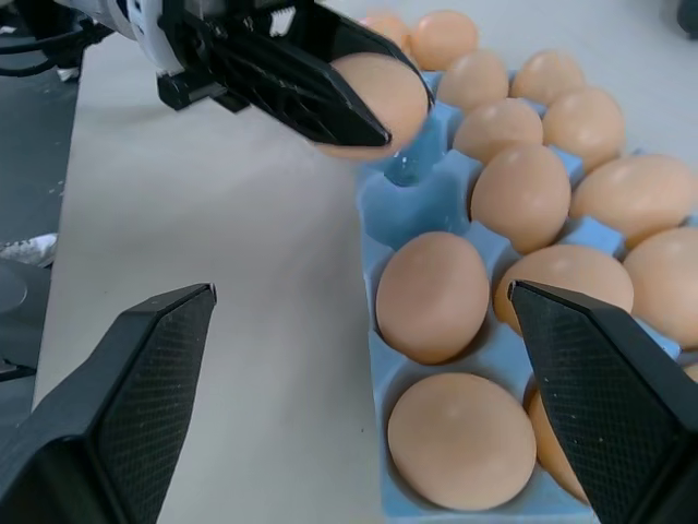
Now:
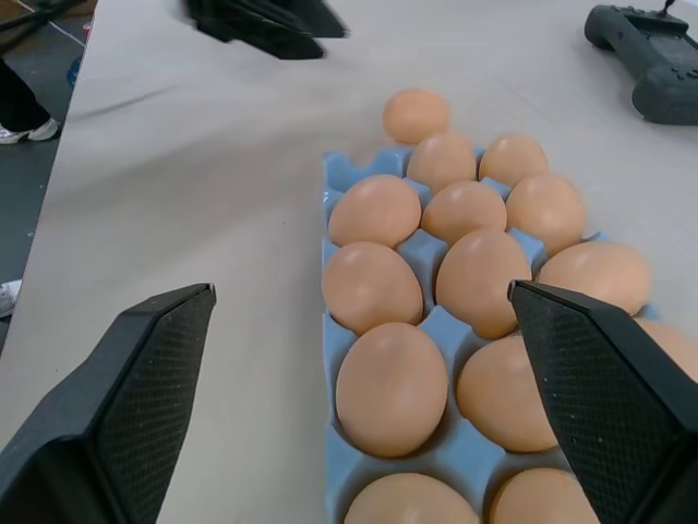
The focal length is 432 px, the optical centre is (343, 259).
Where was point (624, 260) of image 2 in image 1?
[667, 171]
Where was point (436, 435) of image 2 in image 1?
[478, 339]
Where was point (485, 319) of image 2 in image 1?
[523, 233]
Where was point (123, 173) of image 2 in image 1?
[147, 110]
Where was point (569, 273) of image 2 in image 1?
[607, 187]
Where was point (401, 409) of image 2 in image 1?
[444, 314]
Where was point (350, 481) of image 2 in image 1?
[395, 382]
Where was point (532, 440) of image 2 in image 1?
hidden
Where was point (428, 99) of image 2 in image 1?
[455, 21]
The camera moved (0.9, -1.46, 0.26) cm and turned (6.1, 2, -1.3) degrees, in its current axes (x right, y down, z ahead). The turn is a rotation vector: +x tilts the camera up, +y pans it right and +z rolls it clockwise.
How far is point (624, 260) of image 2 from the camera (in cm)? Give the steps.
Match in image 1: (667, 171)
Lens distortion: small
Corrected for the turn = (667, 171) rotated by (-6.1, -2, 1.3) degrees = (641, 227)
Shift in y = 227 - 260 = -33 px
Pixels from centre = 227 - 259 = -32 px
Depth = (focal length × move down - pixels from centre × move ahead) / shift = (432 × (-1.46) - (-32) × 0.26) / (-33) = (-630.72 - (-8.32)) / (-33) = -622.4 / (-33) = 18.9 cm
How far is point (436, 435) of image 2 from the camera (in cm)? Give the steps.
Match in image 1: (478, 339)
Lens distortion: small
Corrected for the turn = (478, 339) rotated by (-6.1, -2, 1.3) degrees = (463, 390)
Shift in y = 390 - 435 = -45 px
Pixels from centre = 390 - 259 = 131 px
Depth = (focal length × move down - pixels from centre × move ahead) / shift = (432 × (-1.46) - 131 × 0.26) / (-45) = (-630.72 - 34.06) / (-45) = -664.78 / (-45) = 14.8 cm
